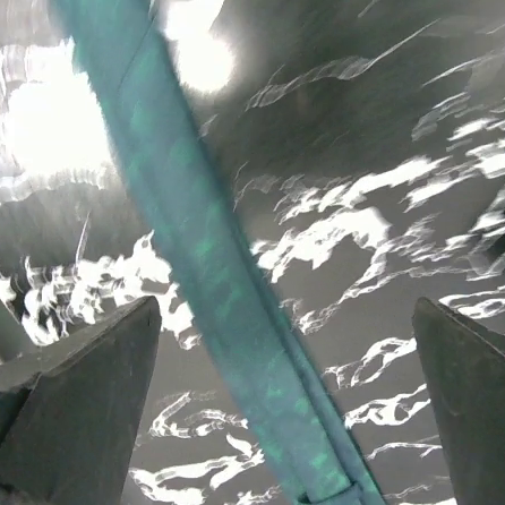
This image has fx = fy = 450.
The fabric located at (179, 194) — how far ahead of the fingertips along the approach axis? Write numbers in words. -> Ninety-five millimetres
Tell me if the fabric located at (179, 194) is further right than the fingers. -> Nope
